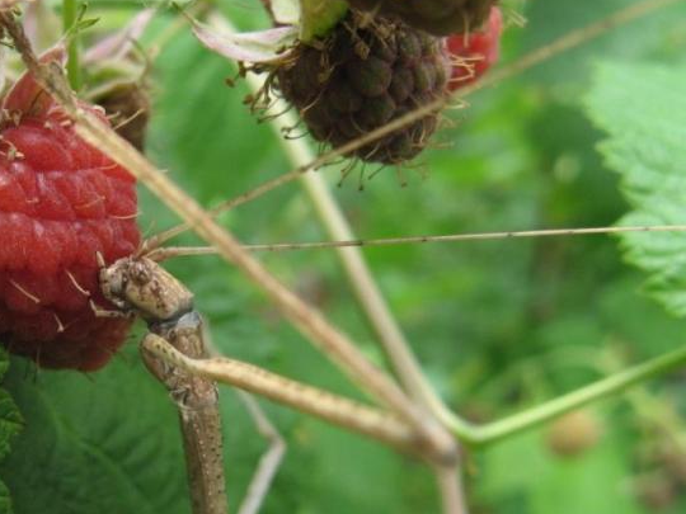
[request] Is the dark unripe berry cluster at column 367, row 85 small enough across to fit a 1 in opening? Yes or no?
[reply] yes
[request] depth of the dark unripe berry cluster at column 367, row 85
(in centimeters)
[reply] about 13.1 cm
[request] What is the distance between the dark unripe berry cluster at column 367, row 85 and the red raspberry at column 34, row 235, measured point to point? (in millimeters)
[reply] about 29 mm
